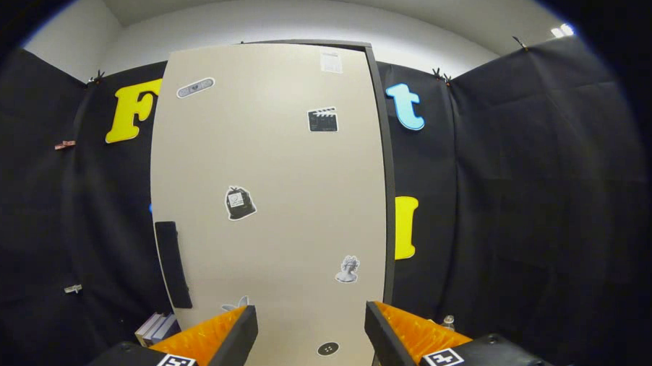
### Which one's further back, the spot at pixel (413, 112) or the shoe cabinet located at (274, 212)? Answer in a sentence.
That's the spot at pixel (413, 112).

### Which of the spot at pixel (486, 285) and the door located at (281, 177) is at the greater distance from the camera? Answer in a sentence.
The spot at pixel (486, 285), it's more distant.

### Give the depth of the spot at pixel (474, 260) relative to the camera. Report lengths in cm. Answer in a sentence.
It's 97.5 cm away.

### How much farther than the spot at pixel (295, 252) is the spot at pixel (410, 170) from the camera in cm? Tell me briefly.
Looks like 75.3 cm.

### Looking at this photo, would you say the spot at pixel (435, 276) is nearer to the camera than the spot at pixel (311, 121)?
No

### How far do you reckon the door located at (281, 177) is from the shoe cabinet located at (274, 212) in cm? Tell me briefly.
About 5.5 cm apart.

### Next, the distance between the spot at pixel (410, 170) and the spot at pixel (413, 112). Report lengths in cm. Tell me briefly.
33.9 cm or so.

